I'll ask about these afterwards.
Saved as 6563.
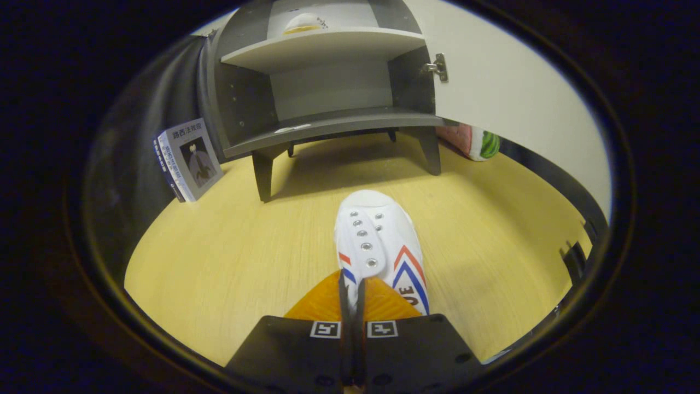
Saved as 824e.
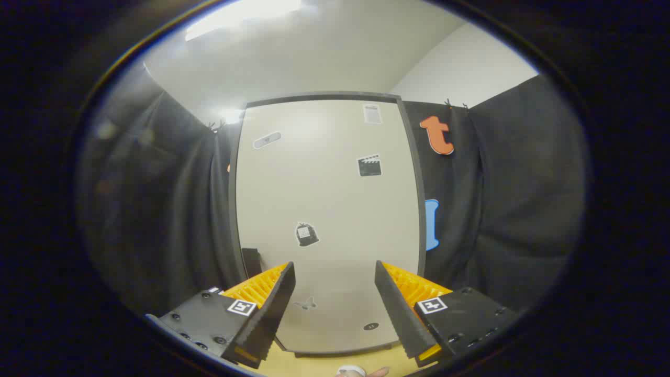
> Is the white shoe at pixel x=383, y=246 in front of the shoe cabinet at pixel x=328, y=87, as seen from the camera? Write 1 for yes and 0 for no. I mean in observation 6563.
1
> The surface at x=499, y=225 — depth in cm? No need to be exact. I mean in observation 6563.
Around 19cm
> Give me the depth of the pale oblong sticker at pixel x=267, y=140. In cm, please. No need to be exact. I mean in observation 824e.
Around 28cm
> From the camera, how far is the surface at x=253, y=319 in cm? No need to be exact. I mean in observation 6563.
Around 12cm
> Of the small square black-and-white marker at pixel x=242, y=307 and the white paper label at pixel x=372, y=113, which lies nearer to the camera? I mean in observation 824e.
The small square black-and-white marker
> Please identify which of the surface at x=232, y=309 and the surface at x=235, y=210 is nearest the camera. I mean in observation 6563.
The surface at x=232, y=309
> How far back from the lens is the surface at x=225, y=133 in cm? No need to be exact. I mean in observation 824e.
Around 80cm
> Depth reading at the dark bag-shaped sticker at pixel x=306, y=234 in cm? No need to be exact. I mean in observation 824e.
Around 27cm
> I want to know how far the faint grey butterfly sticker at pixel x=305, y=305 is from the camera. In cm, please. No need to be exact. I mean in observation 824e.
Around 26cm
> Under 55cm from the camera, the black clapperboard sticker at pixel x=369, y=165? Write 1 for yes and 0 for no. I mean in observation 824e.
1
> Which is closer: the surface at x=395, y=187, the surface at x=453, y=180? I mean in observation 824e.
The surface at x=395, y=187
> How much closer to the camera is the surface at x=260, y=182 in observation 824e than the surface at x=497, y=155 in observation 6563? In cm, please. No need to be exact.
12cm
